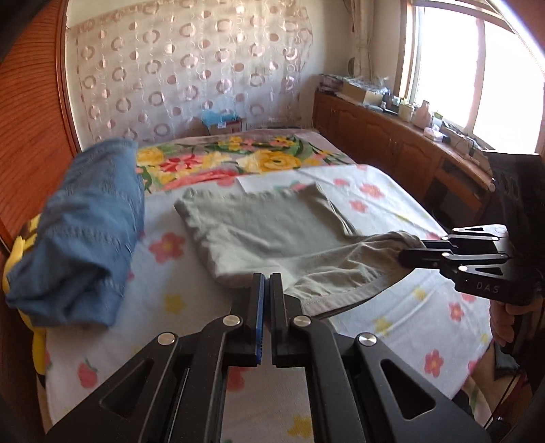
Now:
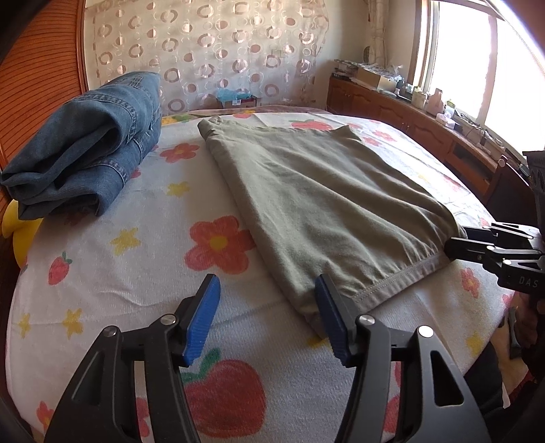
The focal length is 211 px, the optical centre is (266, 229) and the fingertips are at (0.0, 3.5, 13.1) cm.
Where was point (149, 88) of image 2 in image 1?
[125, 184]
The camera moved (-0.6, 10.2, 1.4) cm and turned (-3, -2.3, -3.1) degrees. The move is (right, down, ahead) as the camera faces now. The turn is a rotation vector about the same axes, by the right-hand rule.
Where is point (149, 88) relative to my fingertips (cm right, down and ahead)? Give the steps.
Match in image 1: (125, 184)
Lens distortion: too large to triangulate
Depth ~ 19.0 cm
Right of the camera ~ -14.7 cm
Down from the camera ~ -17.7 cm
Offset = (right, down, depth) - fingertips = (-14.7, -17.7, 19.0) - (0.0, 3.5, 13.1) = (-14.7, -21.2, 5.9) cm
Is that point where the fingertips would close? no
